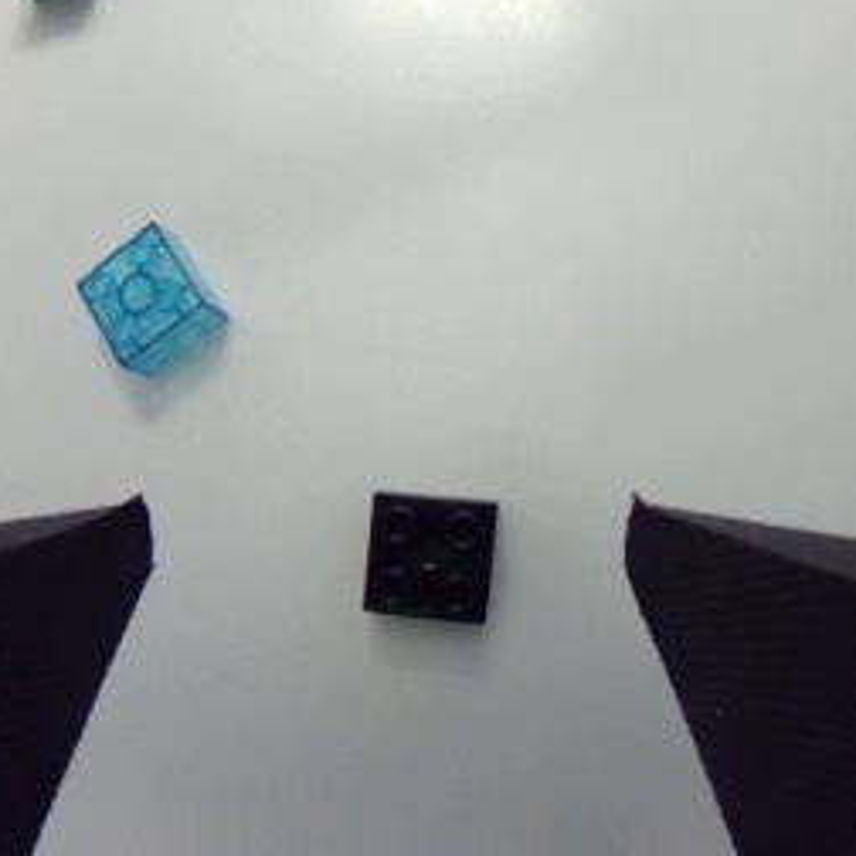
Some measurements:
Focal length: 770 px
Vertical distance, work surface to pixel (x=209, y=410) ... 0.0 cm.
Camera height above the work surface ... 21.3 cm.
